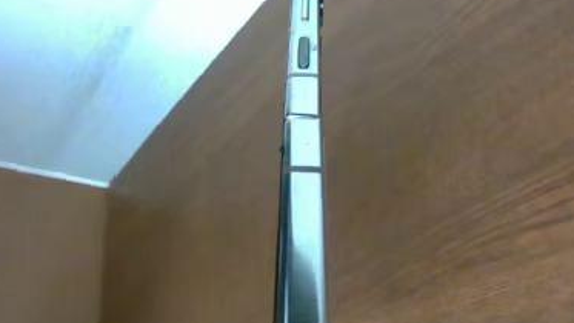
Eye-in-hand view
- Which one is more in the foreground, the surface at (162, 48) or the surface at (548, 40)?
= surface at (548, 40)
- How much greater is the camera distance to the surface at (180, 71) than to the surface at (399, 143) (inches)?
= 13.7
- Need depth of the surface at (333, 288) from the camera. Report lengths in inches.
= 16.5
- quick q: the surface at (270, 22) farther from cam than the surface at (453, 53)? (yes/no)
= Yes.
